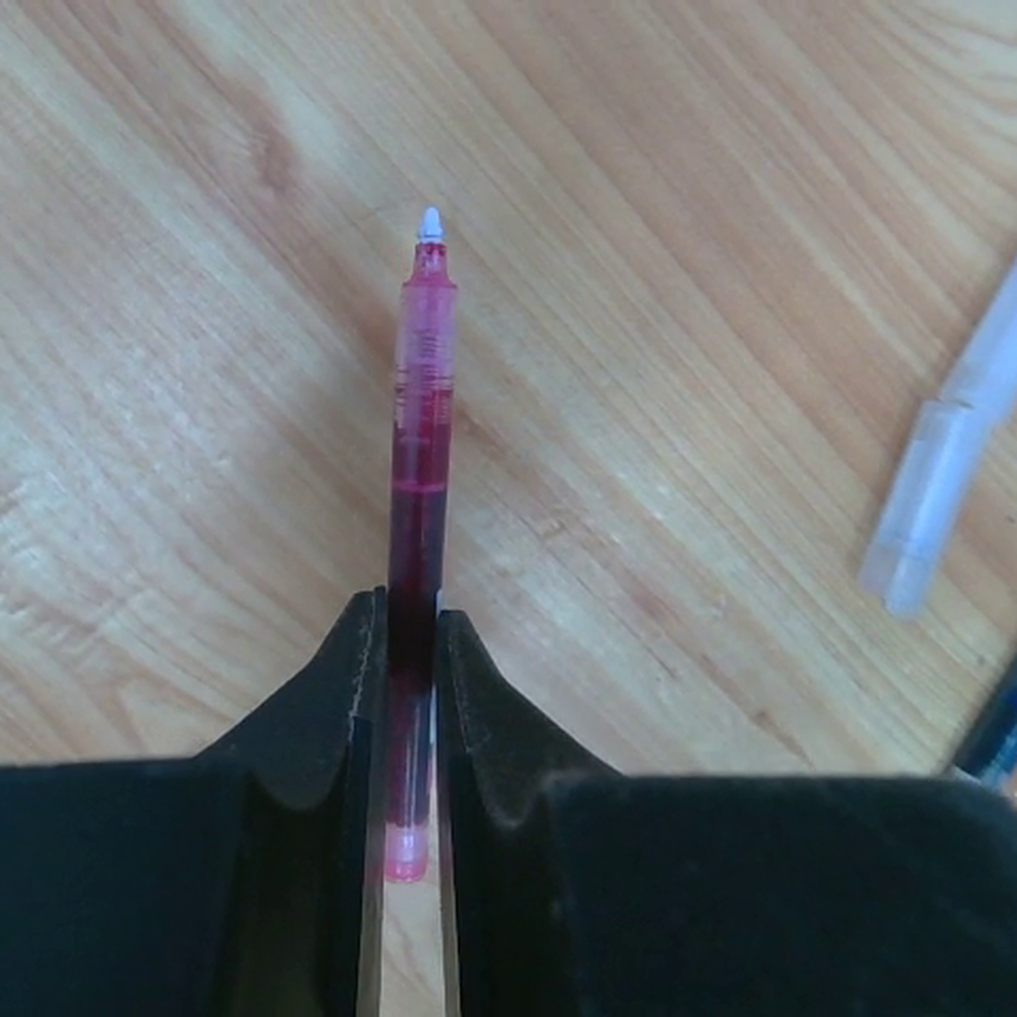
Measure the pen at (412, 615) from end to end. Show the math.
True size ≈ 12.1 cm
Endpoints: (400, 880), (432, 207)
Apparent size = √((432 − 400)² + (880 − 207)²) = 674 px
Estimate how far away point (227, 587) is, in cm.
15.9
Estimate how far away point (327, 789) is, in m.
0.069
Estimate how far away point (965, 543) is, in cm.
17.3
